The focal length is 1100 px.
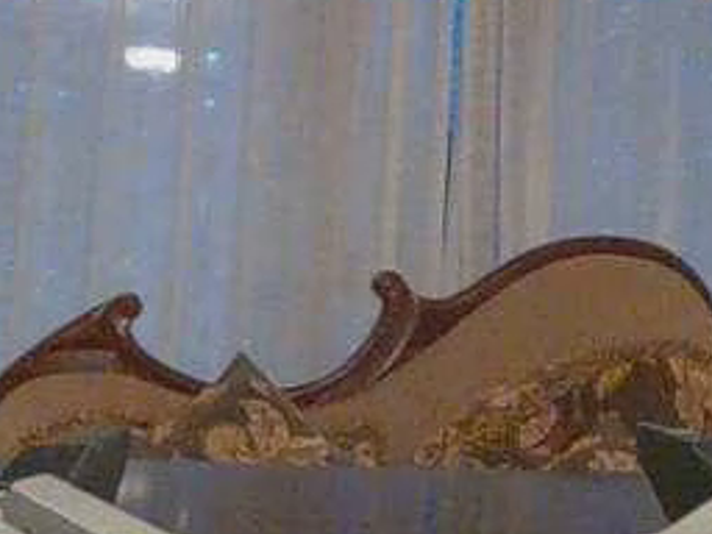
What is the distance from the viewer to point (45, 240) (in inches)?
113.21

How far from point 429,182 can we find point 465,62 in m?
0.363

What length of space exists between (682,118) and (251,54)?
4.248 feet

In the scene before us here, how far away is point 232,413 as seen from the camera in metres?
2.030

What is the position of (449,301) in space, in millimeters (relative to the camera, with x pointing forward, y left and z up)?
(2453, -205, -74)

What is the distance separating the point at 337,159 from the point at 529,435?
1117 mm

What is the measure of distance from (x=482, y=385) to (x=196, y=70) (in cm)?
119.8

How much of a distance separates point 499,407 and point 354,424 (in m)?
0.292

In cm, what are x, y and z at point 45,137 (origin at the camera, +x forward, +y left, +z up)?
(286.4, 82.1, 34.4)

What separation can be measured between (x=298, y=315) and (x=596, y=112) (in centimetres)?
105.3

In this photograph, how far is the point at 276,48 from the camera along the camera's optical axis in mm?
2978

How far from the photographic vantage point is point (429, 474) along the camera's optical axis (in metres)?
1.103

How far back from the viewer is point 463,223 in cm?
310.7

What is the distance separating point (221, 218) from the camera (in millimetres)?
2975

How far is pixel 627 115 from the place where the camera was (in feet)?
10.559

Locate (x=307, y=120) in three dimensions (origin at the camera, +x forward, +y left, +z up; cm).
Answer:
(300.7, 13.5, 40.6)

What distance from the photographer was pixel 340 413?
2.326 meters

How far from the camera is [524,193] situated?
3152 mm
